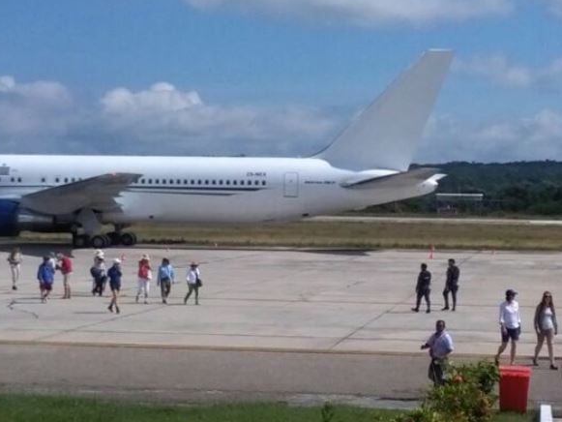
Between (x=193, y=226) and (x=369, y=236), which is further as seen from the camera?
(x=369, y=236)

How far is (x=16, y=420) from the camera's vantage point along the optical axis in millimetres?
12438

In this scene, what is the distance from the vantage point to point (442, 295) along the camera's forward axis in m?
33.3

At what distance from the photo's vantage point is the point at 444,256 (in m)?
52.6

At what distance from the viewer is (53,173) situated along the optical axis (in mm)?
51964

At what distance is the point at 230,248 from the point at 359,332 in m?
30.7

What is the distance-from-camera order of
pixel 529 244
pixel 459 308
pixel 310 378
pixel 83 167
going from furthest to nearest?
pixel 529 244 → pixel 83 167 → pixel 459 308 → pixel 310 378

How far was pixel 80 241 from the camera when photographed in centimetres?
5132

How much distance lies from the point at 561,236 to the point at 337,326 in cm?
5181

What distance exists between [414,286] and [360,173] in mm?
15371

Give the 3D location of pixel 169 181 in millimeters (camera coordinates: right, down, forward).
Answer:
(-4742, -1258, 52031)

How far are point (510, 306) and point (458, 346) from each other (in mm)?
2101

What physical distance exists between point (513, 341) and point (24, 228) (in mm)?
31904

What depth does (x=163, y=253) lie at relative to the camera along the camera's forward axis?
4944cm

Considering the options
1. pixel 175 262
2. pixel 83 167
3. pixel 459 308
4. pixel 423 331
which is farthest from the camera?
pixel 83 167

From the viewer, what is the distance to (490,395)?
1352 centimetres

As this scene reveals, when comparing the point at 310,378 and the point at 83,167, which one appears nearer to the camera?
the point at 310,378

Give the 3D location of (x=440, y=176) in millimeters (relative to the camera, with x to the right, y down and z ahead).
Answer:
(6422, -1380, 49532)

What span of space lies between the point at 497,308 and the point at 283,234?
42430mm

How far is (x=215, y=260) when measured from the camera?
46.0m

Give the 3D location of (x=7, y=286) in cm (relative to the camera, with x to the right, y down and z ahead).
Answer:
(-773, 212, 3429)

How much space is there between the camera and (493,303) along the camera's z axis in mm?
31786

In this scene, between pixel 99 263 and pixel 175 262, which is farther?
pixel 175 262
